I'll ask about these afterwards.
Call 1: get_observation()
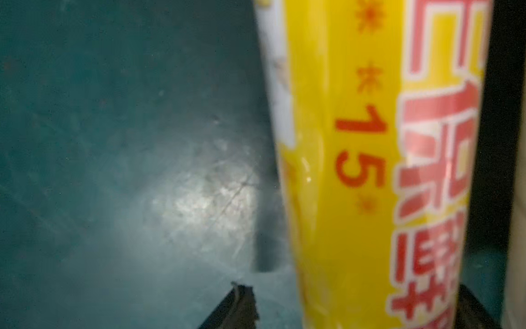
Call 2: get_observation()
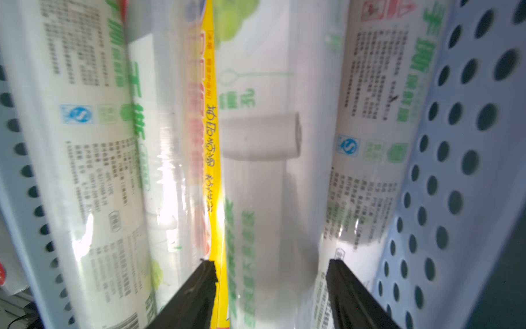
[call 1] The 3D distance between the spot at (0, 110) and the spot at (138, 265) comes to 5.6 centimeters.
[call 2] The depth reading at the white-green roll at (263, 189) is 7.0 centimeters.
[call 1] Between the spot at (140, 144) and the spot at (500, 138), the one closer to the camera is the spot at (500, 138).
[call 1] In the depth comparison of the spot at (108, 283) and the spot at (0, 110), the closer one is the spot at (0, 110).
